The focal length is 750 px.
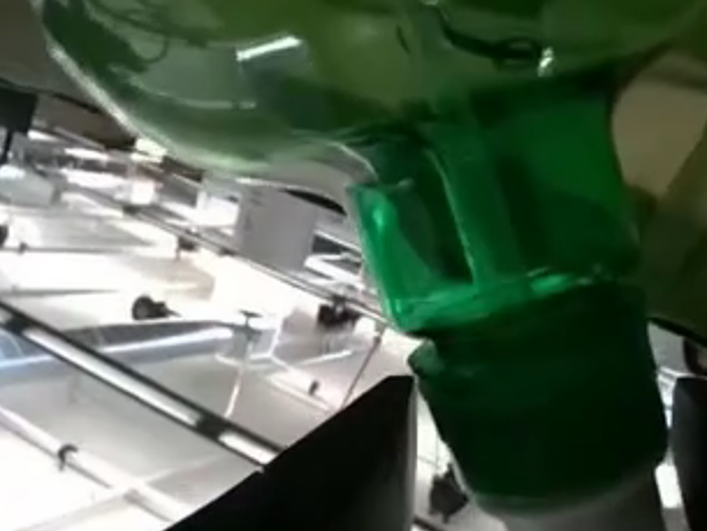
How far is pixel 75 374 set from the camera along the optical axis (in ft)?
13.46

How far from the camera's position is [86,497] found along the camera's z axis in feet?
12.26

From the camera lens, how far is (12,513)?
3.65 meters

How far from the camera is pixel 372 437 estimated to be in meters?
0.09

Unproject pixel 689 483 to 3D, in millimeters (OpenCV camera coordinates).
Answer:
(44, 29, 92)

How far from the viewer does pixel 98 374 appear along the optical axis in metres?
4.03

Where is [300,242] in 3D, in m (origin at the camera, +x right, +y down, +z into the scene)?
(-0.297, -0.137, 4.613)

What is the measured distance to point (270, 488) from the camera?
0.07 m

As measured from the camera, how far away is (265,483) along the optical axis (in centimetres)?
7.4

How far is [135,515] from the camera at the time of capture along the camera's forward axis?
3696 millimetres

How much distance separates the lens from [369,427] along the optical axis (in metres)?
0.09
